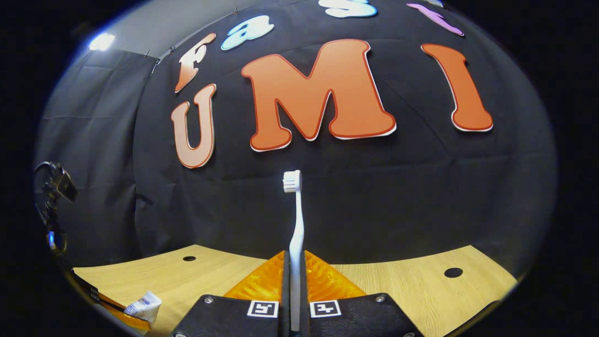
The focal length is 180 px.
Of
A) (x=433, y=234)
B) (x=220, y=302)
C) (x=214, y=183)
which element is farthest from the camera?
(x=214, y=183)

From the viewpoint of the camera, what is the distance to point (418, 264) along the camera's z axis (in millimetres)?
362

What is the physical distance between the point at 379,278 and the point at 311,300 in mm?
414

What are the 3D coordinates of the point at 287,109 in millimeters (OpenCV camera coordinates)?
(-27, -168, 436)

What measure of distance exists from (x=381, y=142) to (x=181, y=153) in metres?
0.725

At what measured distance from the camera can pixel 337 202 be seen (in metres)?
0.436

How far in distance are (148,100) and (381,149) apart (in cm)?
109.9

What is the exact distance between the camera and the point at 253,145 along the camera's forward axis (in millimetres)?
494

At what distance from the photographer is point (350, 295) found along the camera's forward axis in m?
0.071

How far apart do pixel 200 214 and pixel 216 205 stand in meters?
0.132

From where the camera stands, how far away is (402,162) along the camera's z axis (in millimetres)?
366

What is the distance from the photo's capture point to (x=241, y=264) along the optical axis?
500mm

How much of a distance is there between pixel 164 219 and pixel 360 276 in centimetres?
87.7

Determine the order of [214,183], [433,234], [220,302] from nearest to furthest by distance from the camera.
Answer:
1. [220,302]
2. [433,234]
3. [214,183]

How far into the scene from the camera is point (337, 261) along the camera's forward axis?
45.3cm

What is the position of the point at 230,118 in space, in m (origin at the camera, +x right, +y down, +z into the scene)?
(-0.205, -0.178, 0.514)

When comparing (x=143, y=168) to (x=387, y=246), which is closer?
(x=387, y=246)

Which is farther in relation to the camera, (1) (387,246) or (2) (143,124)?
(2) (143,124)

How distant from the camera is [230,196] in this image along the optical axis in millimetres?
564

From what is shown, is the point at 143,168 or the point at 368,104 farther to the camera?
the point at 143,168

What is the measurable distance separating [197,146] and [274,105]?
0.358 m

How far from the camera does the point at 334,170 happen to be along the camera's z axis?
429mm

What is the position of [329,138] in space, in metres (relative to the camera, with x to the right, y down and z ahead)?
(0.069, -0.081, 0.419)
